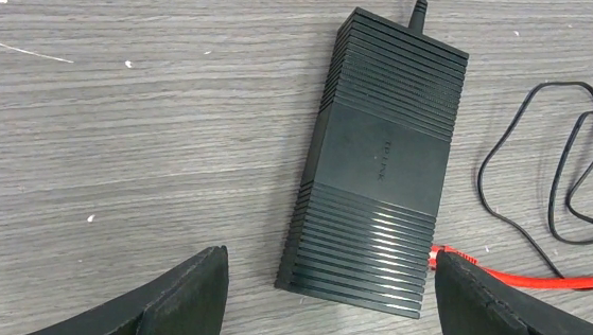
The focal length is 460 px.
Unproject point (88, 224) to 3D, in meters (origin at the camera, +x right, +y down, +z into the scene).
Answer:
(-0.090, 0.025, 0.206)

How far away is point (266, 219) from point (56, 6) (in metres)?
0.134

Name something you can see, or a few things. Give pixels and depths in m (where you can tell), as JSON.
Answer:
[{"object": "black ribbed box", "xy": [380, 159], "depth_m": 0.216}, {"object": "plug", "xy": [463, 257]}]

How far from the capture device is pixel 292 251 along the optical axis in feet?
0.674

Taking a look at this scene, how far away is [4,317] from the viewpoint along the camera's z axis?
0.631ft

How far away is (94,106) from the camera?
0.216 meters

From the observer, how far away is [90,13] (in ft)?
0.731

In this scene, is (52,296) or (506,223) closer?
(52,296)

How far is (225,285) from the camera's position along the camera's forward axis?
14.8 centimetres

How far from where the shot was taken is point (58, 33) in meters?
0.218

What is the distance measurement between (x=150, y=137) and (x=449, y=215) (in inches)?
6.27

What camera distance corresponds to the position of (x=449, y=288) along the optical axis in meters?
0.125

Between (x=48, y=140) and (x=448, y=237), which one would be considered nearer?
(x=48, y=140)

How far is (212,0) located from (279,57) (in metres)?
0.042

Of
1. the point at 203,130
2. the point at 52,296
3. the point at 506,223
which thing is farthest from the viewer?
the point at 506,223

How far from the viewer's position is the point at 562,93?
0.921 ft

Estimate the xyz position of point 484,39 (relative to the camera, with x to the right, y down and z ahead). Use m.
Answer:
(0.113, -0.077, 0.273)

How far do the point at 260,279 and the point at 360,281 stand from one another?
0.048 metres
